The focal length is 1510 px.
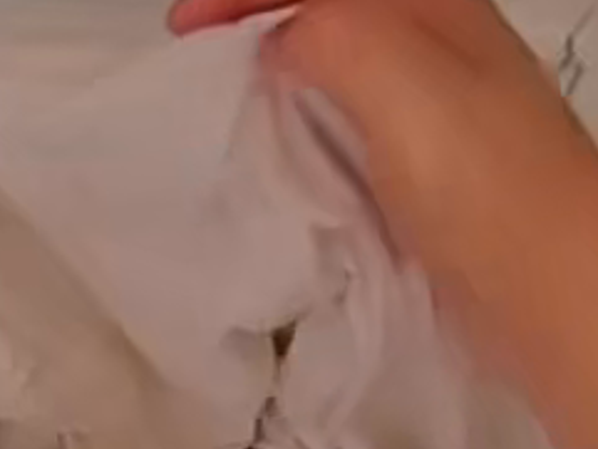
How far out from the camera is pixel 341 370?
401 mm

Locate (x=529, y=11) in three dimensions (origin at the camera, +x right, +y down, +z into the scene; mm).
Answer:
(87, -81, 595)

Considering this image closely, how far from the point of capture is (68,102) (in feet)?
1.125

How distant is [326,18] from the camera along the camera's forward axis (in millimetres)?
320

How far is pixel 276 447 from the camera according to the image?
0.447 meters

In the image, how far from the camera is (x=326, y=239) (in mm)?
365

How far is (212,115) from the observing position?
0.347m

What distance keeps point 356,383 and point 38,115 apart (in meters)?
0.116

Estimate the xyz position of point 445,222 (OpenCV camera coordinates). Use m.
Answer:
(0.031, 0.000, 0.326)

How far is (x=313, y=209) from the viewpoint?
0.357 metres

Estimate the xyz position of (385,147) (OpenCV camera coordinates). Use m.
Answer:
(0.018, -0.016, 0.321)

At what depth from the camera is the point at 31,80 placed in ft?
1.109

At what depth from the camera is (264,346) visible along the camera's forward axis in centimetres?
43.2
